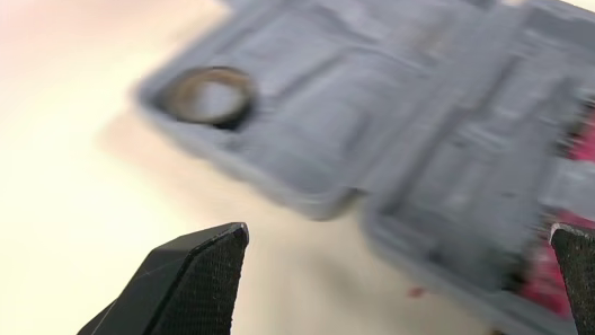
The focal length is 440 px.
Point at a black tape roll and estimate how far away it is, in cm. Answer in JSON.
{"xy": [207, 96], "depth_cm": 22.7}
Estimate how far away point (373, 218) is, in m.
0.17
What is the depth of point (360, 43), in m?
0.26
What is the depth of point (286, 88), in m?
0.23
